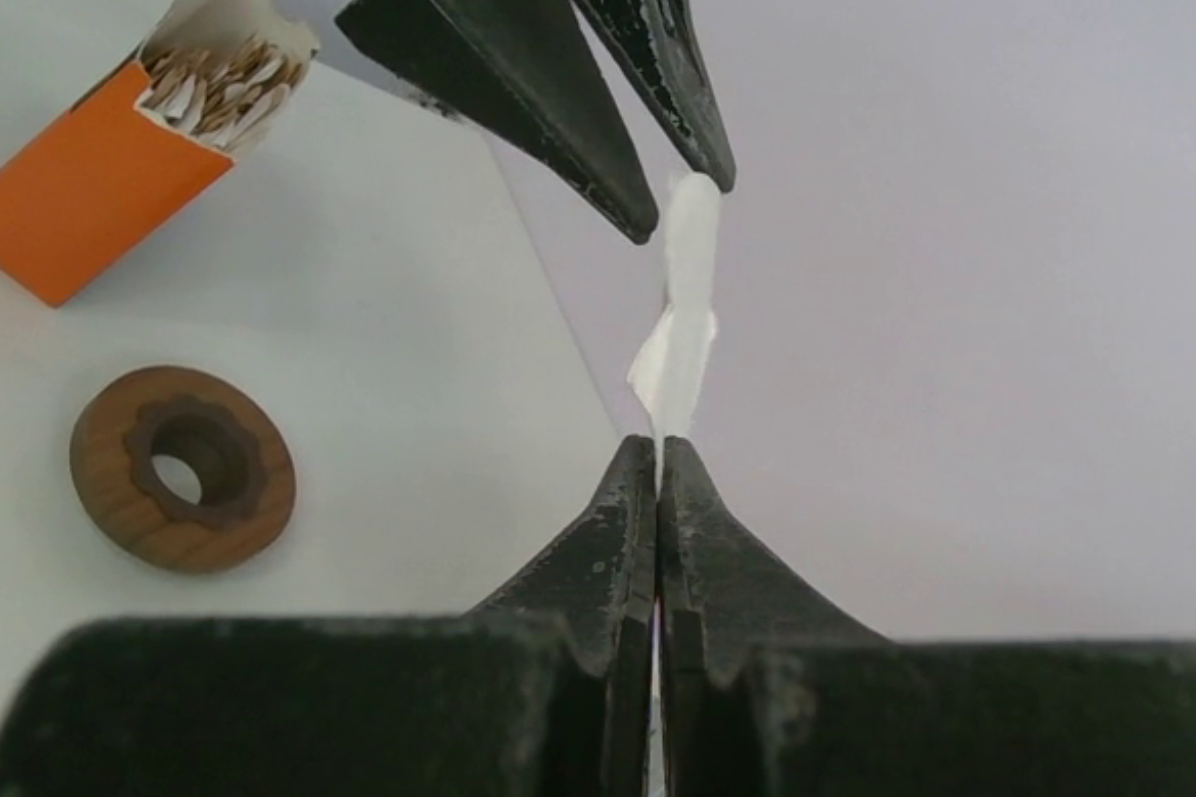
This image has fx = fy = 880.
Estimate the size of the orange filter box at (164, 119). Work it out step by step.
Real size ≈ 18.0 cm
Edge pixels: (6, 271), (274, 14)
Apparent size = √((274 - 6)² + (271 - 14)²) = 371 px
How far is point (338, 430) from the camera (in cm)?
51.4
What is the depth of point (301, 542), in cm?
45.2
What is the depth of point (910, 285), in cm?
67.0
